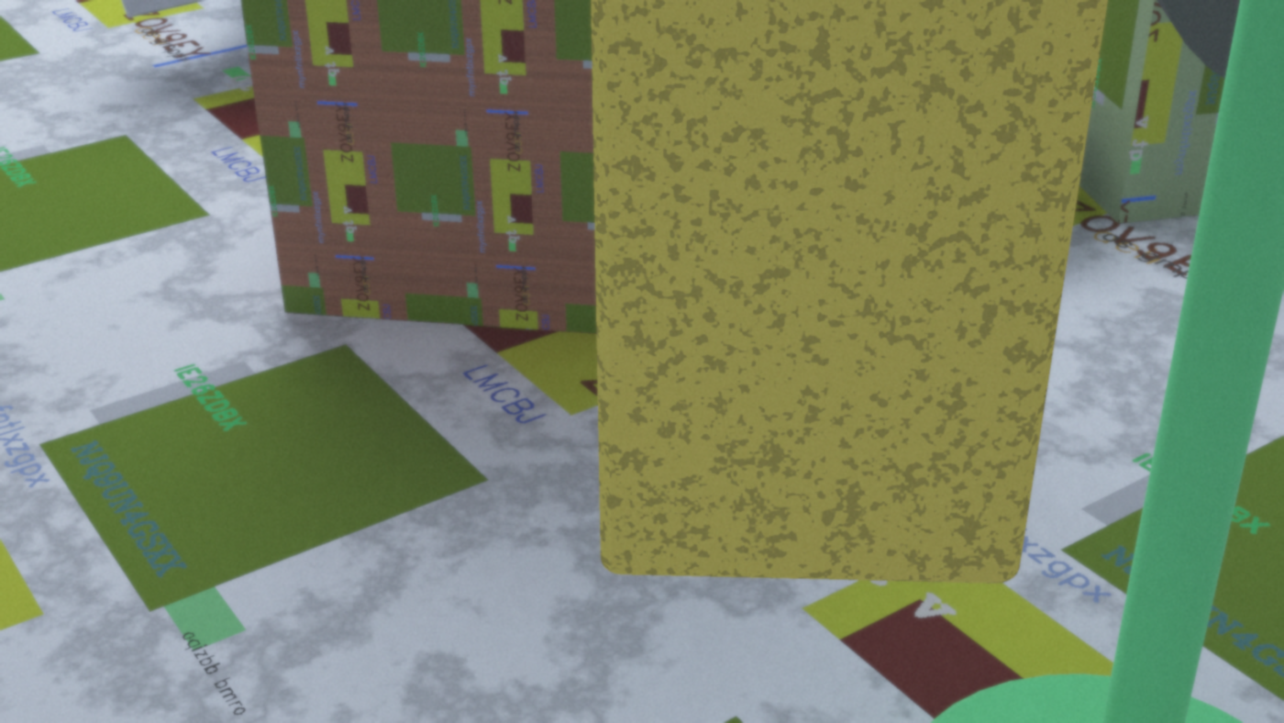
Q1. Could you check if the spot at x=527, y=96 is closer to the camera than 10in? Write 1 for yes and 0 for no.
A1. 0

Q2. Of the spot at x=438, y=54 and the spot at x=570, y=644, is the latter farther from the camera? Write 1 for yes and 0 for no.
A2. 0

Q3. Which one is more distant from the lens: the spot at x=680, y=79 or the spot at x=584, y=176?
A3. spot at x=584, y=176

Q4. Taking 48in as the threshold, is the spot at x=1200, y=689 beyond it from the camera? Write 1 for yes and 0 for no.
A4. 0

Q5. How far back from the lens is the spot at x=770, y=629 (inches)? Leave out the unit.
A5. 22.7

